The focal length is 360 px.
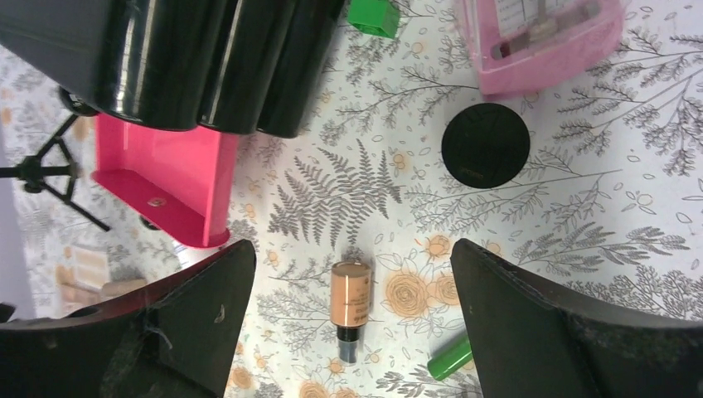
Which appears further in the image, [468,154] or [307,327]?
[307,327]

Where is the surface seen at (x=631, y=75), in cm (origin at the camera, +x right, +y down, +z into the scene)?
(18.7, -8.6, 23.9)

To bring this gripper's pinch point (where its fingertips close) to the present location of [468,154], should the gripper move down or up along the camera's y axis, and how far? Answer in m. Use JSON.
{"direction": "up", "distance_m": 0.054}

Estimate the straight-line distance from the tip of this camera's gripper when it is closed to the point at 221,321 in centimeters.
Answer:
5.9

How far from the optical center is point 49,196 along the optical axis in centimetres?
59.0

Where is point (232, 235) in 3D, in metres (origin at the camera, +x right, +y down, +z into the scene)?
(-0.142, 0.037, 0.417)

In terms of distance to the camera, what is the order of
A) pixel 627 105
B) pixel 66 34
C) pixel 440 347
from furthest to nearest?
pixel 440 347
pixel 627 105
pixel 66 34

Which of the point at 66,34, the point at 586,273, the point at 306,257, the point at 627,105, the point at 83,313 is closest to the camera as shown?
the point at 83,313

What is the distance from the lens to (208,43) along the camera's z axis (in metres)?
0.214

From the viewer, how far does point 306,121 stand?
1.165ft

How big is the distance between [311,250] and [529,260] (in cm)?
20.4

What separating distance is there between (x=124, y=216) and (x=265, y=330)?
0.900 ft

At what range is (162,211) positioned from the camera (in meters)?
0.334

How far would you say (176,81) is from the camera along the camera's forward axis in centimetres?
21.0

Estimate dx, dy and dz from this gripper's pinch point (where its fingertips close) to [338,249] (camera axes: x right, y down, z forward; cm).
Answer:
(-1.5, 2.8, 20.7)

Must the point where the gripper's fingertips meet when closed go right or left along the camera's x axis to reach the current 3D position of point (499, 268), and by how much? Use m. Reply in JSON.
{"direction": "right", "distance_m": 0.043}

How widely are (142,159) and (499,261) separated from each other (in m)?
0.382

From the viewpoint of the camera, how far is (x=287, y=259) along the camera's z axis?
386 mm

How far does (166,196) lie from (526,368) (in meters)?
0.356

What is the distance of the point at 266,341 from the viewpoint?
16.29 inches

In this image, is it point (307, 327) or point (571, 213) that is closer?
point (571, 213)

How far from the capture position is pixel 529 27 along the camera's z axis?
20.8cm

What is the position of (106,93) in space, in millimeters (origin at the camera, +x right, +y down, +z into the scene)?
(-139, -61, 198)

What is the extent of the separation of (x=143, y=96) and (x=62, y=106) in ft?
1.575

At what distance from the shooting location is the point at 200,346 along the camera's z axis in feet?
0.316

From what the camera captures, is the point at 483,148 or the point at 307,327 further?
the point at 307,327

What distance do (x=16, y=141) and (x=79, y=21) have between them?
607mm
